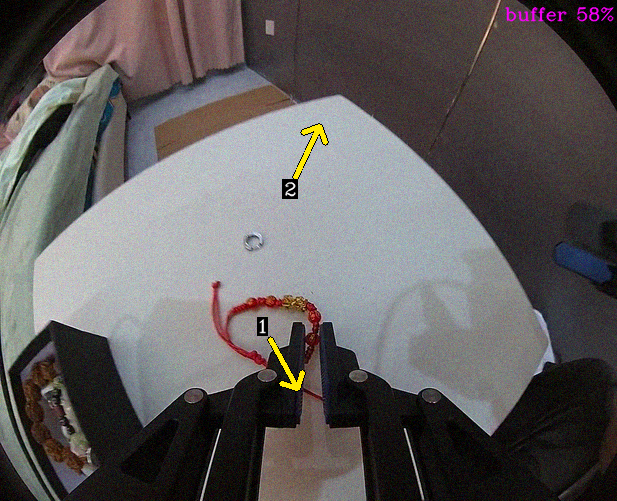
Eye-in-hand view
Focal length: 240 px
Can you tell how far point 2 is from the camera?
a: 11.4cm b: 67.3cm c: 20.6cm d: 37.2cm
c
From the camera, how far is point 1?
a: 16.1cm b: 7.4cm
b
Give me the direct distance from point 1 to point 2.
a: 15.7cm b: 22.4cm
b
